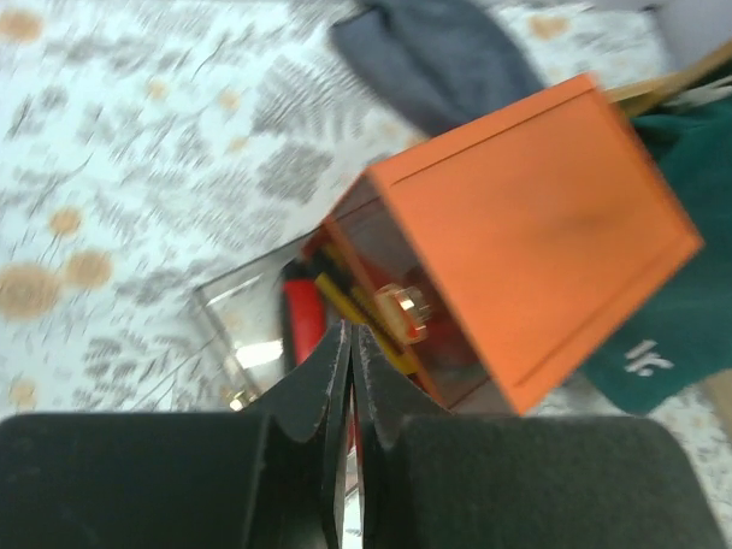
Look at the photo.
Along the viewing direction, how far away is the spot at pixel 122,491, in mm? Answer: Roughly 29 mm from the viewpoint.
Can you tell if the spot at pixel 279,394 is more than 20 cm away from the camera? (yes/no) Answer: No.
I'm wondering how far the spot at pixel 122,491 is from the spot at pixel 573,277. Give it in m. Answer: It comes to 0.313 m.
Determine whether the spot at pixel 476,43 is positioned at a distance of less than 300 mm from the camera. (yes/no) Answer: No.
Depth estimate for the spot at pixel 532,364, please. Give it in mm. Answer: Close to 273 mm.
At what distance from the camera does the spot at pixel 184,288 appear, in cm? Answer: Maybe 34.9 cm.
